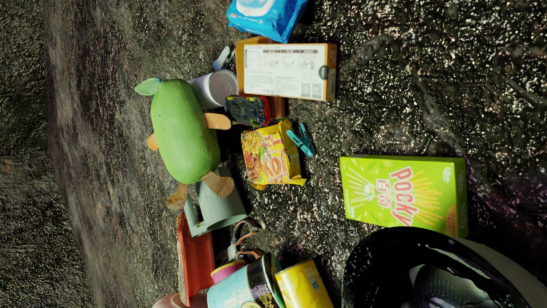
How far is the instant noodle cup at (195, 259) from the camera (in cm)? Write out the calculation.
Opposite edges: (183, 212), (188, 306)
True size: about 20.8 cm
Apparent size = sqrt((188 - 183)^2 + (306 - 212)^2) = 94 px
Focal length: about 390 px
Depth = focal length * true size / apparent size = 390 * 20.8 / 94 = 86.3 cm
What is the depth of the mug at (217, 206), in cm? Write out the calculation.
Opposite edges: (184, 211), (238, 192)
True size: about 11.5 cm
Apparent size = sqrt((238 - 184)^2 + (211 - 192)^2) = 57 px
Depth = focal length * true size / apparent size = 390 * 11.5 / 57 = 78.7 cm
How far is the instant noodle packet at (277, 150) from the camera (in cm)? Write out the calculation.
Opposite edges: (285, 118), (302, 185)
True size: about 11.3 cm
Apparent size = sqrt((302 - 285)^2 + (185 - 118)^2) = 69 px
Depth = focal length * true size / apparent size = 390 * 11.3 / 69 = 63.9 cm
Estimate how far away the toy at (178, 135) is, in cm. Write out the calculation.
Opposite edges: (147, 79), (182, 208)
True size: about 24.5 cm
Apparent size = sqrt((182 - 147)^2 + (208 - 79)^2) = 134 px
Depth = focal length * true size / apparent size = 390 * 24.5 / 134 = 71.3 cm
